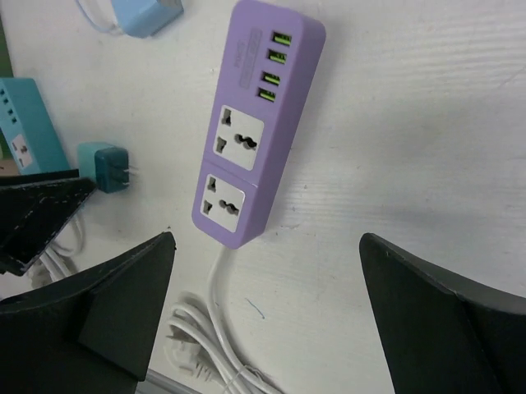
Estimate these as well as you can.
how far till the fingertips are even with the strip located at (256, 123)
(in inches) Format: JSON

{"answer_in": 3.2}

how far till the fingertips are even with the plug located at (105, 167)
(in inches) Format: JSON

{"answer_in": 5.3}

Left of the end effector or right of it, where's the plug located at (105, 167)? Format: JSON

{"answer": "left"}

